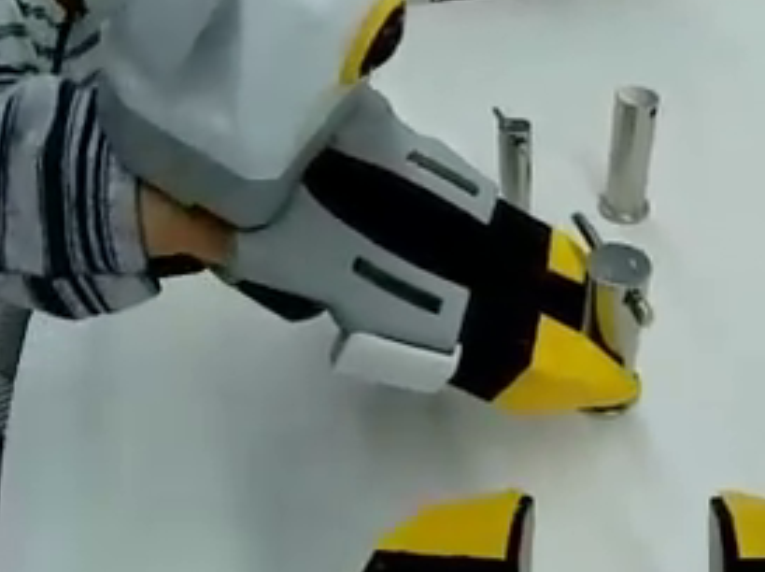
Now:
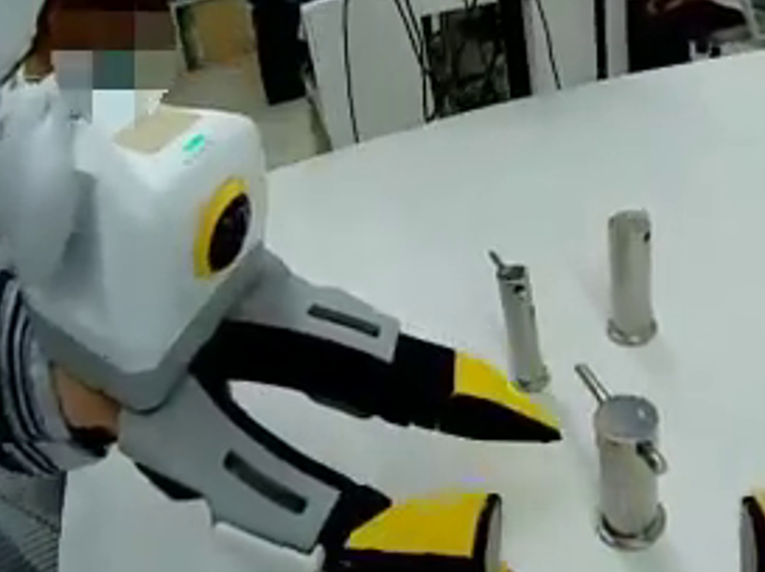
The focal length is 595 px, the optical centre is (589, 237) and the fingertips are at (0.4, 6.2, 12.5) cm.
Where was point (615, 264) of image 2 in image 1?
[617, 138]
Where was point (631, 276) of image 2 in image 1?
[632, 151]
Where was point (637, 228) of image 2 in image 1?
[645, 103]
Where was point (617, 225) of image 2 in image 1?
[625, 98]
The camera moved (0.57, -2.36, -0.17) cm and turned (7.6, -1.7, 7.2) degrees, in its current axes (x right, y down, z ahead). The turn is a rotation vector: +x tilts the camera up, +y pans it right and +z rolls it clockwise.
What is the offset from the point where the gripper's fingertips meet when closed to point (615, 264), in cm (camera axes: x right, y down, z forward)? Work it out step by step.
In image 1: (617, 138)
Lens distortion: small
Corrected for the turn = (617, 138) rotated by (-7.6, 1.7, -7.2) degrees = (627, 214)
Shift in y = 214 - 264 = -50 px
Pixels from centre = 214 - 237 = -23 px
Depth = (focal length · move down - pixels from centre · move ahead) / shift = (595 · (-2.36) - (-23) · (-0.17)) / (-50) = (-1404.2 - 3.91) / (-50) = -1408.11 / (-50) = 28.2 cm
Right of the camera = (x - centre x) · depth / focal length = (615 - 589) · 28.2 / 595 = 1.2 cm
Down from the camera = (y - centre y) · depth / focal length = (264 - 237) · 28.2 / 595 = 1.3 cm
From the fingertips = (right, down, depth) - fingertips = (1.2, 1.3, 28.2) - (0.4, 6.2, 12.5) = (0.8, -4.9, 15.7) cm
Between the fingers? no
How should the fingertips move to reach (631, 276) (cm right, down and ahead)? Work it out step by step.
In image 1: (632, 151)
Lens distortion: small
Corrected for the turn = (632, 151) rotated by (-7.6, 1.7, -7.2) degrees = (643, 224)
Shift in y = 224 - 276 = -52 px
Pixels from centre = 224 - 237 = -13 px
Depth = (focal length · move down - pixels from centre · move ahead) / shift = (595 · (-2.36) - (-13) · (-0.17)) / (-52) = (-1404.2 - 2.21) / (-52) = -1406.41 / (-52) = 27.0 cm
Right of the camera = (x - centre x) · depth / focal length = (631 - 589) · 27.0 / 595 = 1.9 cm
Down from the camera = (y - centre y) · depth / focal length = (276 - 237) · 27.0 / 595 = 1.8 cm
From the fingertips = (right, down, depth) - fingertips = (1.9, 1.8, 27.0) - (0.4, 6.2, 12.5) = (1.5, -4.4, 14.5) cm
Between the fingers? no
